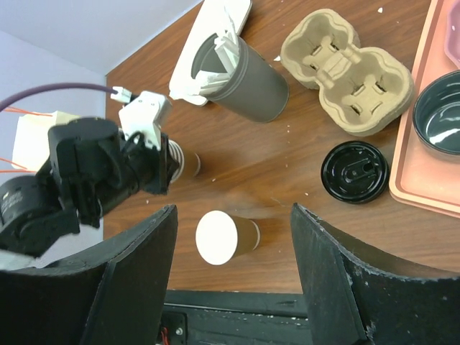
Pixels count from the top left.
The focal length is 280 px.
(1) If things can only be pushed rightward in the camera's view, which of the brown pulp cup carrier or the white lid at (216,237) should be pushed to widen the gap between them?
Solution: the brown pulp cup carrier
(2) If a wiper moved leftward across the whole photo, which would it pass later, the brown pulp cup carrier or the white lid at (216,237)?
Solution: the white lid
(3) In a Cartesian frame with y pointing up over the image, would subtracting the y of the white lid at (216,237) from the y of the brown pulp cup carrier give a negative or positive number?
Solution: positive
